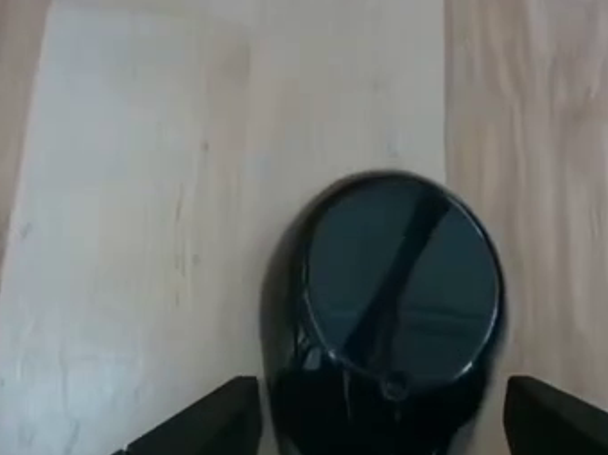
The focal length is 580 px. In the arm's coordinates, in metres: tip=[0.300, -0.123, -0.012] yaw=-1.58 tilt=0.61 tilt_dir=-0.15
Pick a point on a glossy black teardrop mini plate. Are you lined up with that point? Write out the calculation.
Glossy black teardrop mini plate: at (402, 285)
Spot straight below the gripper: (385, 407)
Error right in the picture: about 0.003 m
Error up in the picture: about 0.021 m
Picture right, in the arm's axes = (cos(yaw), sin(yaw)) = (cos(-1.58), sin(-1.58)) = (-0.009, -1.000)
Picture up, in the arm's axes = (-sin(yaw), cos(yaw)) = (1.000, -0.009)
Move = error right * picture right + error up * picture up = 0.003 * (-0.009, -1.000) + 0.021 * (1.000, -0.009) = (0.021, -0.003) m
Target = tip + move = (0.300, -0.123) + (0.021, -0.003) = (0.321, -0.126) m
Length of the move = sqrt(0.021^2 + (-0.003)^2) = 0.021 m
Lined up (within 0.02 m)? 0.021 >= 0.02, so no
